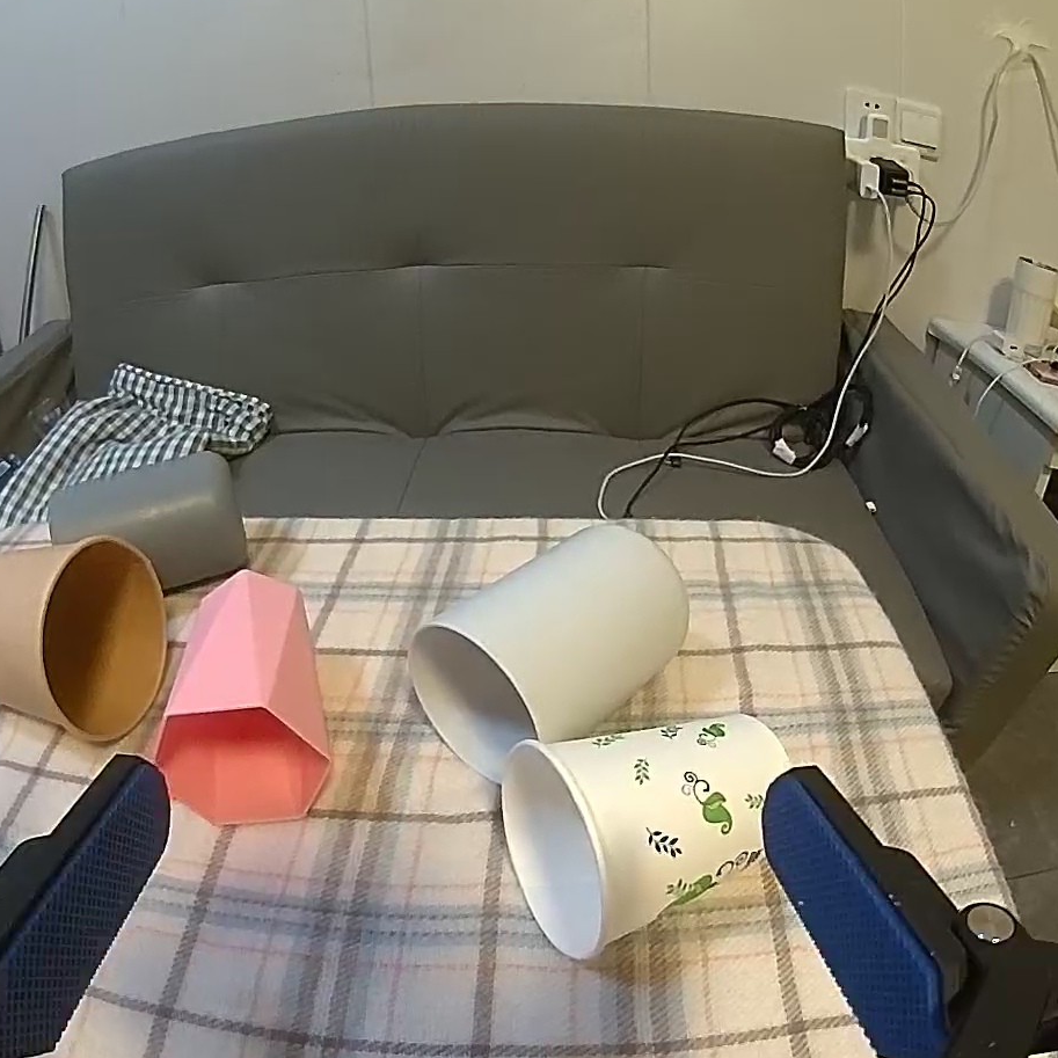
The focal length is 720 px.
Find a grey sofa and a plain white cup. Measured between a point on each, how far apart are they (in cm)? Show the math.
Grey sofa: pixel (471, 303), depth: about 90.4 cm
Plain white cup: pixel (552, 644), depth: about 24.4 cm
Difference across the image: about 36.8 cm
Depth difference = 90.4 - 24.4 = 66.0 cm
Distance = sqrt(difference across the image^2 + depth difference^2) = sqrt(36.8^2 + 66.0^2) = 75.6 cm
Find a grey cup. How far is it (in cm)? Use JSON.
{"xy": [152, 517], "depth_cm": 34.0}
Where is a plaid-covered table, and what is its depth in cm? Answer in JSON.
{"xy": [378, 1009], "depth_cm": 19.5}
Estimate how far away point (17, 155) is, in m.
0.921
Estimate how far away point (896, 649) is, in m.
0.315
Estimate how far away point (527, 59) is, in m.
0.818
